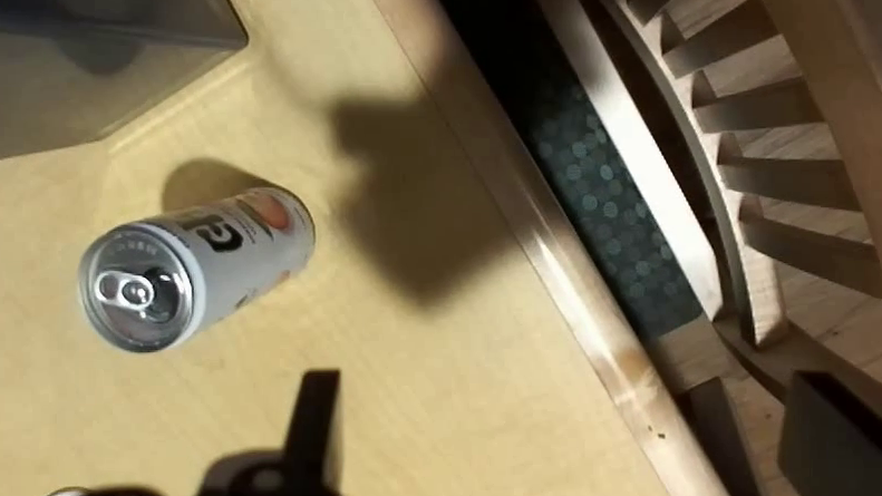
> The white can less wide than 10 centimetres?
yes
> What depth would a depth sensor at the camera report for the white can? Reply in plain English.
I'd say 34 centimetres.
